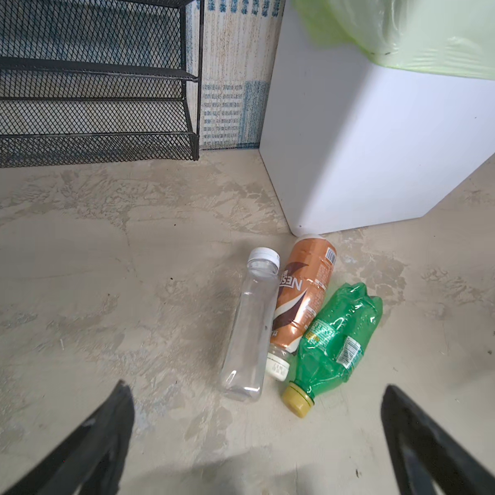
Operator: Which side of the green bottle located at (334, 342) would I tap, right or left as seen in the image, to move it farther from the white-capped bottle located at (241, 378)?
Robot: left
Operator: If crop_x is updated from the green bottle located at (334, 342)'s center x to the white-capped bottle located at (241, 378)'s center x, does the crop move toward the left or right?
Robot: left
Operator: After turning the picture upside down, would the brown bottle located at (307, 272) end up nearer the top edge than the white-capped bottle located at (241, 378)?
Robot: no
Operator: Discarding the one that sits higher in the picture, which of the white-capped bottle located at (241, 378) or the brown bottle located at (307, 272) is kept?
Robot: the white-capped bottle
